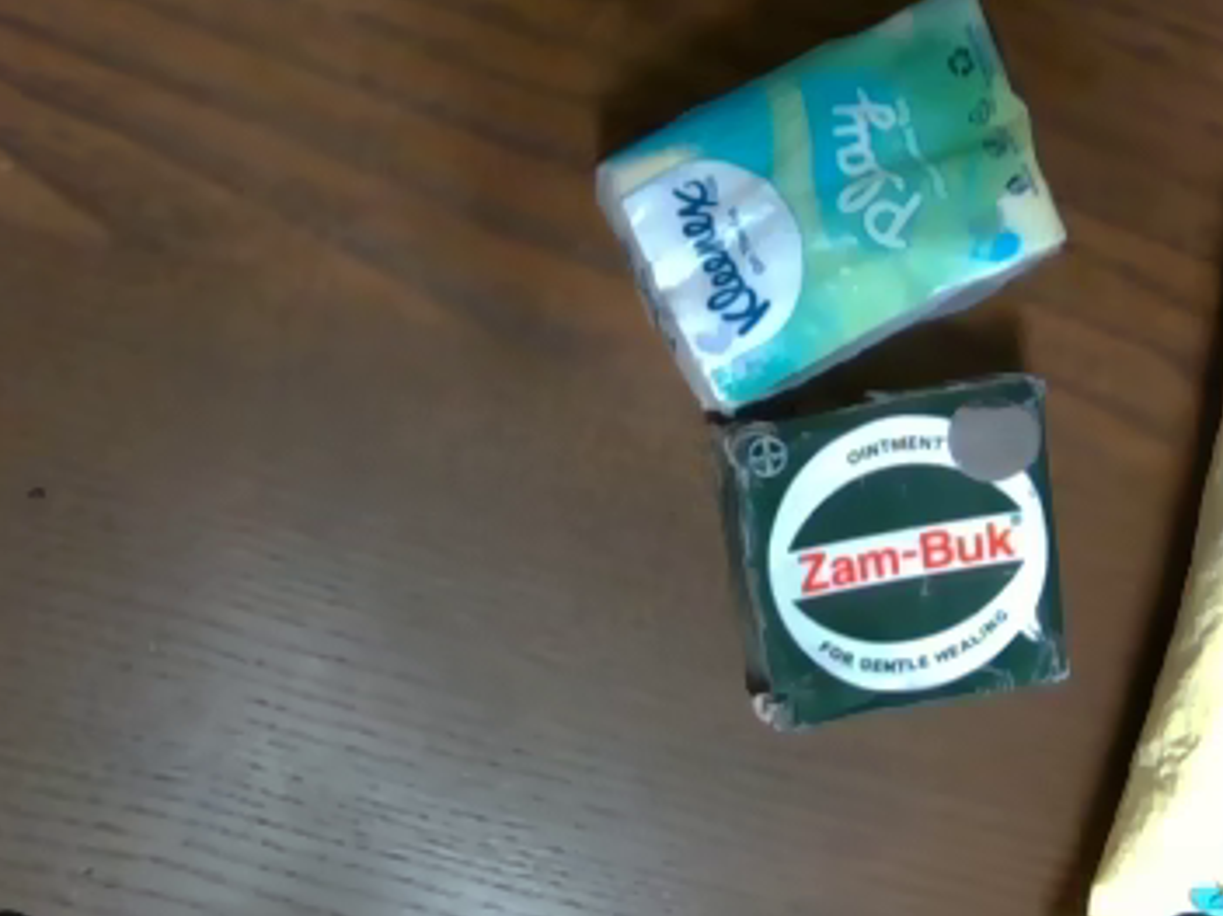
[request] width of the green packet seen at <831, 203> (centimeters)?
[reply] Close to 5.1 centimeters.
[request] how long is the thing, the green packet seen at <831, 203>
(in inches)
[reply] About 3.0 inches.
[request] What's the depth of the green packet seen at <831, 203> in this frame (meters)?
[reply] I'd say 0.203 meters.
